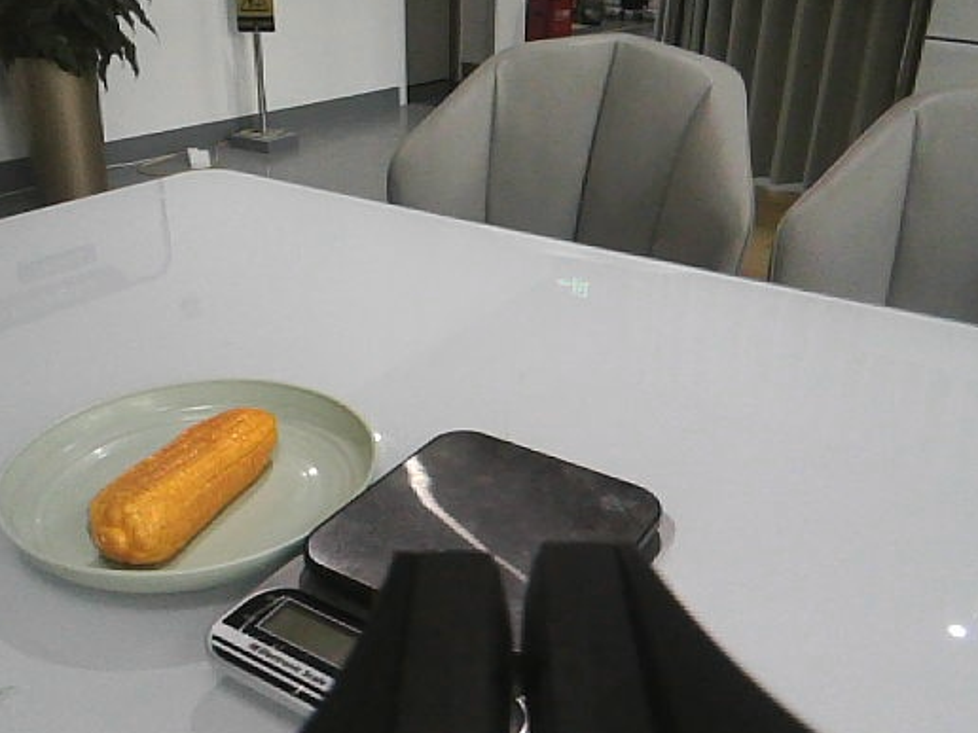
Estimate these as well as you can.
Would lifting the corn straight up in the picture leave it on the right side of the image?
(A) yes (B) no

B

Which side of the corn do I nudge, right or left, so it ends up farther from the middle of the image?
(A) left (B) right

B

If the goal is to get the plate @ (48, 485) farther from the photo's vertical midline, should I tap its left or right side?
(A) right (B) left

A

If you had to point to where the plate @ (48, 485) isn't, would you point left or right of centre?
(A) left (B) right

B

